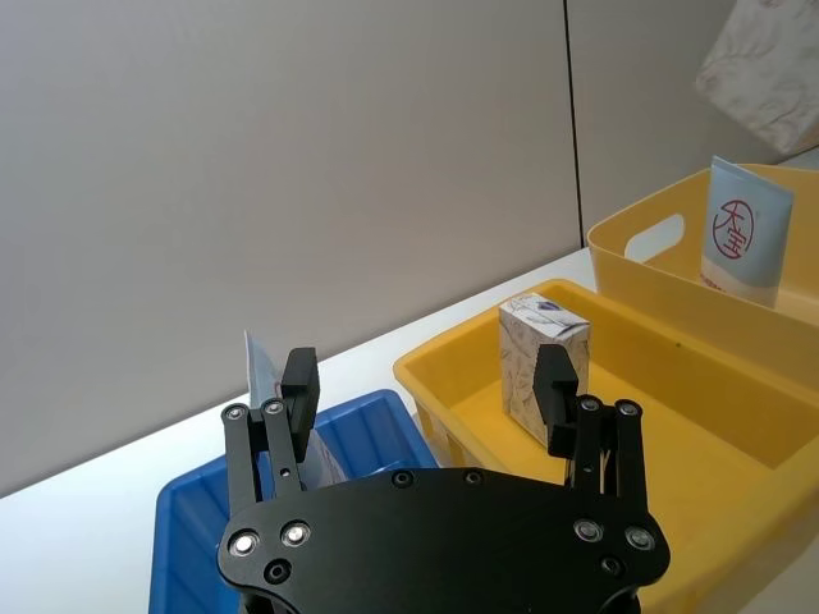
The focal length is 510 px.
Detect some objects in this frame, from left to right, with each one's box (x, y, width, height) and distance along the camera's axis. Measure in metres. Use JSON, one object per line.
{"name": "blue plastic bin", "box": [148, 390, 288, 224], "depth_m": 0.386}
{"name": "yellow plastic bin", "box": [394, 281, 425, 332], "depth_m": 0.312}
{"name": "patterned cardboard box", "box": [500, 294, 90, 152], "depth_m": 0.308}
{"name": "yellow plastic bin", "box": [589, 165, 230, 224], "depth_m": 0.260}
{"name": "light blue tube", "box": [701, 156, 92, 151], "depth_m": 0.292}

